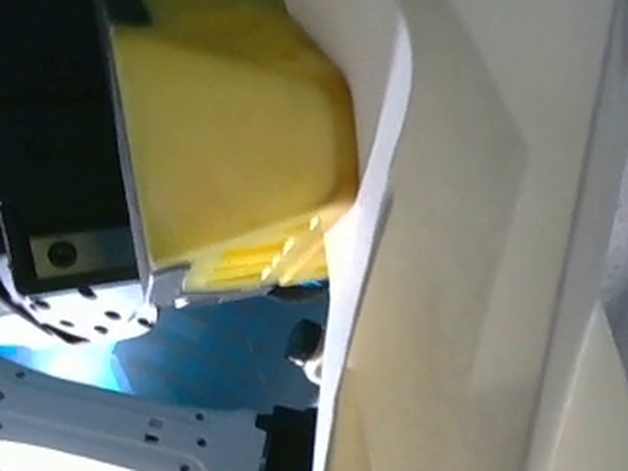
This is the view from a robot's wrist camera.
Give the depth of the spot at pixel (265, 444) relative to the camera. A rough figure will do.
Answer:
47 centimetres.
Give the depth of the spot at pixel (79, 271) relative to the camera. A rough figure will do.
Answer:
17 centimetres.
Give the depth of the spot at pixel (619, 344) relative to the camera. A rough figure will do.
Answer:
45 centimetres.
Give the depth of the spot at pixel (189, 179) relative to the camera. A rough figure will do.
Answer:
10 centimetres.
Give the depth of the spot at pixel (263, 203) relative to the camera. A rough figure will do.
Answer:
10 centimetres.
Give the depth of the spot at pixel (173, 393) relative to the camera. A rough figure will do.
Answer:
82 centimetres.
